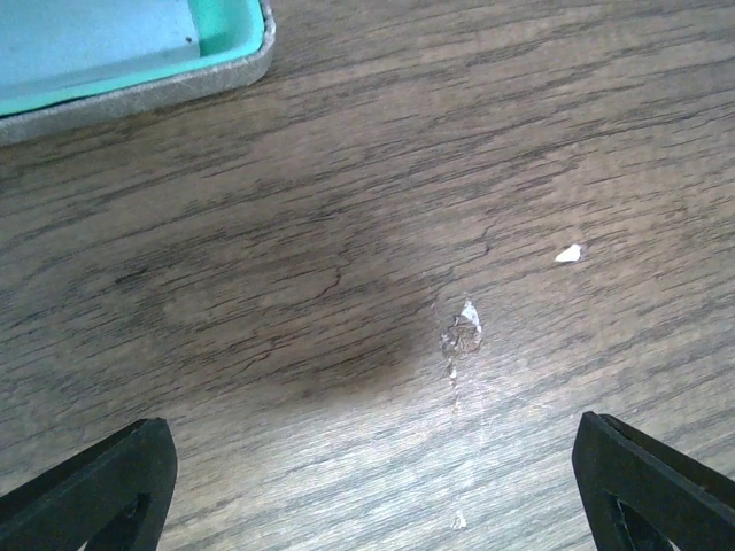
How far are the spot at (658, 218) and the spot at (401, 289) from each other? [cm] 8.9
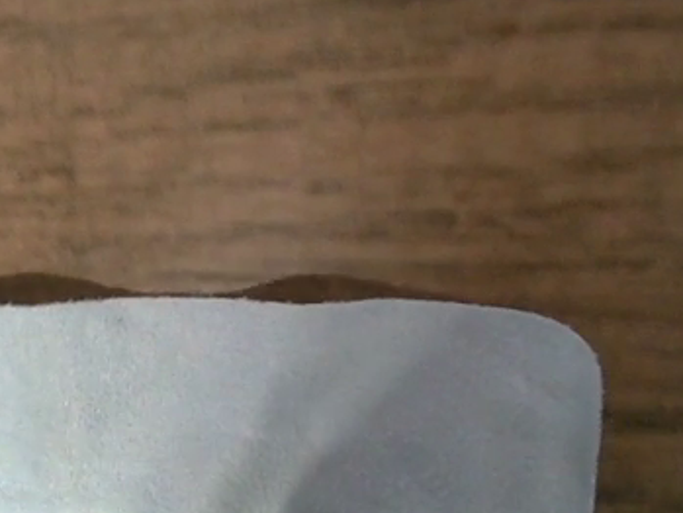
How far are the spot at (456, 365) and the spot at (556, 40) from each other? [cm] 3.4
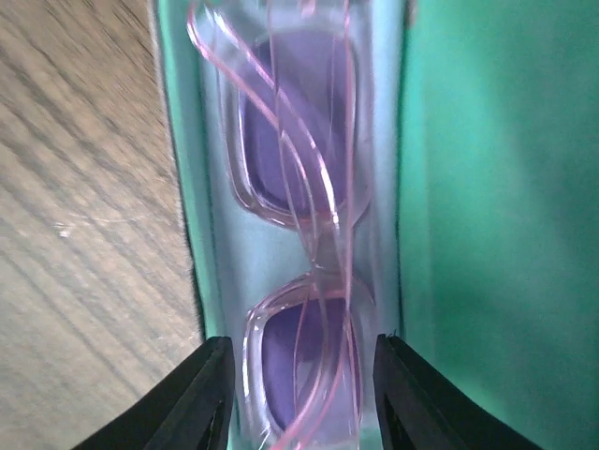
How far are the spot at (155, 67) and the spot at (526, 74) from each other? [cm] 10.8
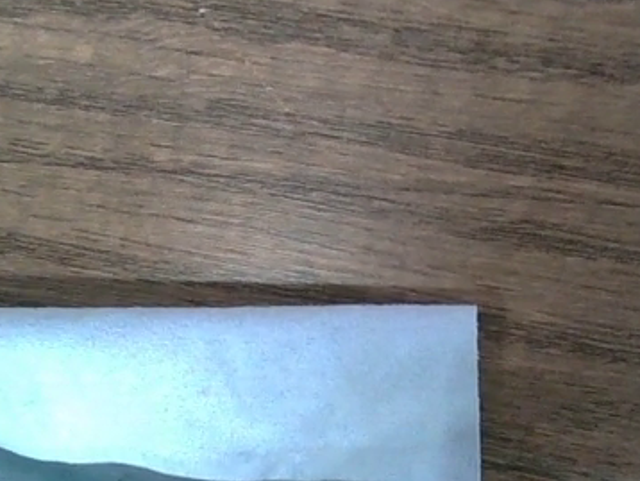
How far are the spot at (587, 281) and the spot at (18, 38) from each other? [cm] 9.1
